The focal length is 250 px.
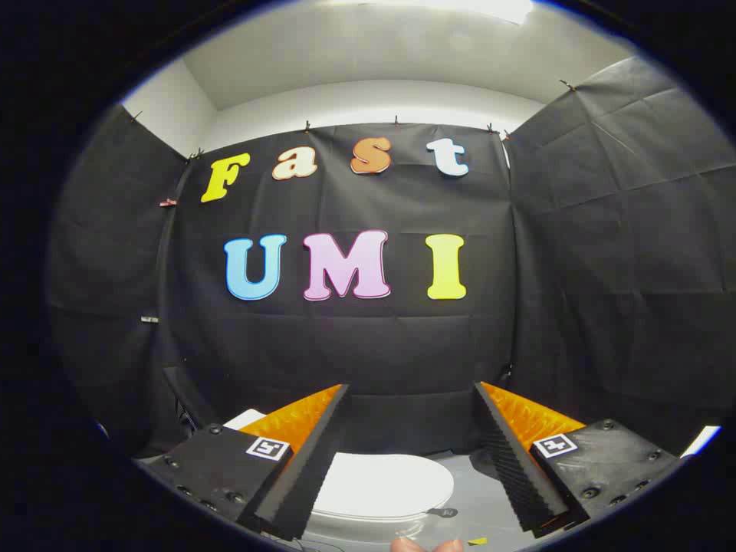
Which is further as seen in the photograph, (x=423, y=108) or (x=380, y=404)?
(x=423, y=108)

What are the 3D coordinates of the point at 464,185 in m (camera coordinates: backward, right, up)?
(-1.093, 0.462, 0.530)

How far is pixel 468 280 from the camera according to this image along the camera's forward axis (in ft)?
3.371

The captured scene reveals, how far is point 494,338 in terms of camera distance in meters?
0.995

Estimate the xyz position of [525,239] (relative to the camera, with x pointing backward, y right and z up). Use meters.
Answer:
(-0.980, 0.731, 0.204)

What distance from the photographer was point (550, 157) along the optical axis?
760 millimetres

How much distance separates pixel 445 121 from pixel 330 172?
32.32 inches

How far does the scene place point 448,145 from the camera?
44.51 inches

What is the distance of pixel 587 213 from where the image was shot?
2.009 ft

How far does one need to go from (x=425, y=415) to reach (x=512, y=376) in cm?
48.2

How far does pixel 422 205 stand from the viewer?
1085 mm

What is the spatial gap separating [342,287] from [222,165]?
3.770 ft

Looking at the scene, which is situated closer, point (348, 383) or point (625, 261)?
point (625, 261)

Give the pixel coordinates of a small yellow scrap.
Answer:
(479, 540)

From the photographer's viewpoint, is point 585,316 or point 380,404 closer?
point 585,316

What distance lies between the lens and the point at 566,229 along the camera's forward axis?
2.393ft

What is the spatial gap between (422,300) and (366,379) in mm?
484

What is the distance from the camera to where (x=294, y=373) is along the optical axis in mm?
1051
